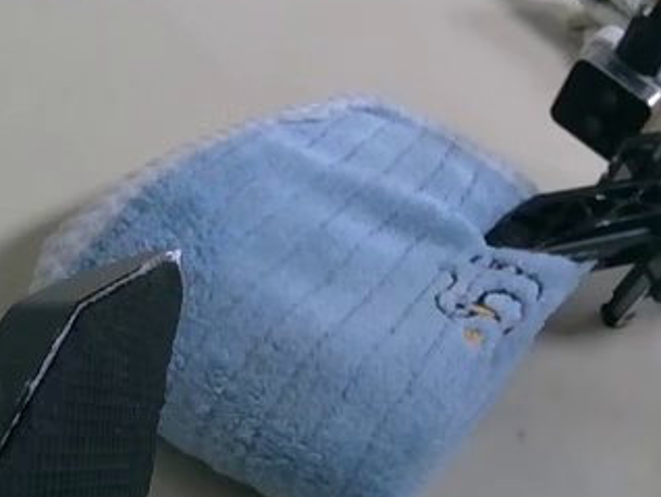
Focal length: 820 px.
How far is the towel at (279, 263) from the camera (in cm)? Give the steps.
Real size: about 12.4 cm
Endpoints: (144, 168), (487, 410)
Size in the image = sqrt((487 - 144)^2 + (410 - 168)^2) = 420 px
Distance from the camera = focal length * real size / size in the image = 820 * 12.4 / 420 = 24.2 cm
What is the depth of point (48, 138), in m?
0.286
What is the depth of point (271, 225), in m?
0.243
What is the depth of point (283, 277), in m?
0.232
